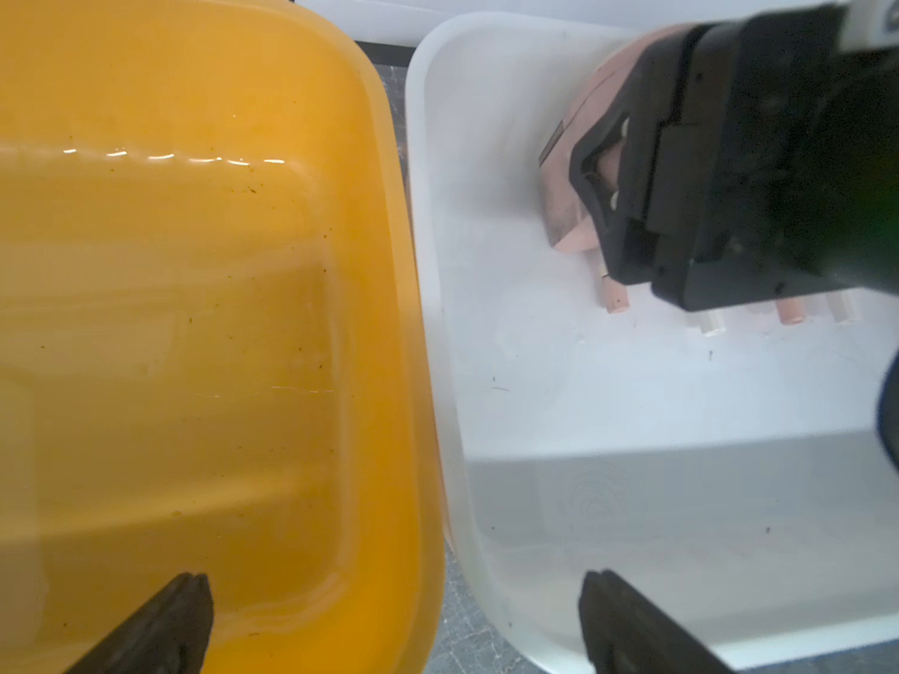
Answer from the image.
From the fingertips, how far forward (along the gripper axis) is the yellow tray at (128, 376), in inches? approximately 3.7 inches
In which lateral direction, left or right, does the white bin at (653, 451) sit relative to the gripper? right
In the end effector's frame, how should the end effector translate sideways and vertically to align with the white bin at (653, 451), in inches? right: 5.6 inches; down: 2.0 inches
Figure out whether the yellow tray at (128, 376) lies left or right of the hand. left
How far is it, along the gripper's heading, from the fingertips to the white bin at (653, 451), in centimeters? approximately 11.0 centimeters
